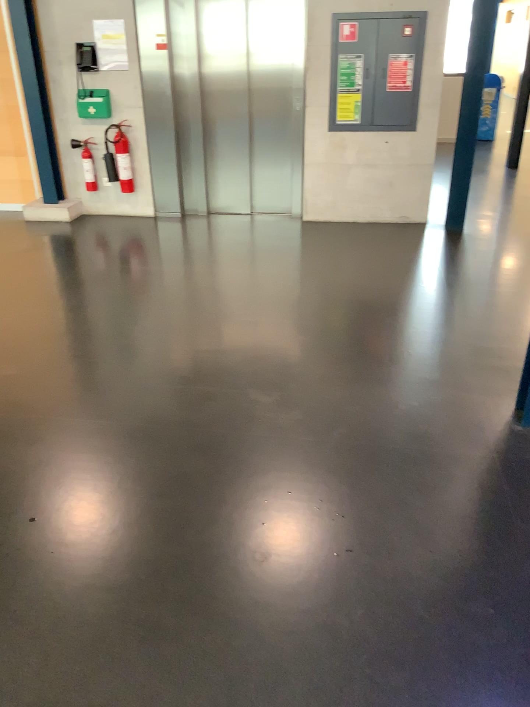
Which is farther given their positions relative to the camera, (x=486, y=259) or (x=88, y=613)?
(x=486, y=259)

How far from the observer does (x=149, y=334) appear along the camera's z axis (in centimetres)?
360

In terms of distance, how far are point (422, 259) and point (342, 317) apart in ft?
4.46

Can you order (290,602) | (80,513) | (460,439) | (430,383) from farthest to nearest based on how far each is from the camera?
(430,383) > (460,439) > (80,513) > (290,602)

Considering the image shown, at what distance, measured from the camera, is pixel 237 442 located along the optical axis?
102 inches

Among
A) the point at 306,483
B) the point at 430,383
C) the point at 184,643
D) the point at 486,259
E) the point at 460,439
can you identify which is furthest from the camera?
the point at 486,259

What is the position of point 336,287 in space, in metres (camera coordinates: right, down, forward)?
(0.53, -0.42, 4.24)

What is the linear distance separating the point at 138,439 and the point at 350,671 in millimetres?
1366

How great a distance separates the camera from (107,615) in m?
1.79

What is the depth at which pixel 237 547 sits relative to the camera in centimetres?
204

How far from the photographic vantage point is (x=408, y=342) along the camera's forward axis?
3436 mm

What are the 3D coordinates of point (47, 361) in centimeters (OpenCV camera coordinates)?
(-121, 9, 329)

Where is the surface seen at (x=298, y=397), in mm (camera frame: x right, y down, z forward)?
(170, 257, 2916)

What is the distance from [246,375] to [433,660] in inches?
68.3

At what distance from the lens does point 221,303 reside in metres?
4.00

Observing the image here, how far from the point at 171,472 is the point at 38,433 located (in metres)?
0.70

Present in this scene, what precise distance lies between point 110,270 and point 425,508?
327 centimetres

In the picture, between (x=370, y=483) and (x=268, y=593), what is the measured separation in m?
0.67

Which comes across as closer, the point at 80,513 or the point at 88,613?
the point at 88,613

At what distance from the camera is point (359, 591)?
1.87m

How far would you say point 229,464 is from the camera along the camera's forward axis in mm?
2463

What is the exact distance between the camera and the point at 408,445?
2551 mm

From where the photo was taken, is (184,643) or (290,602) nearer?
(184,643)
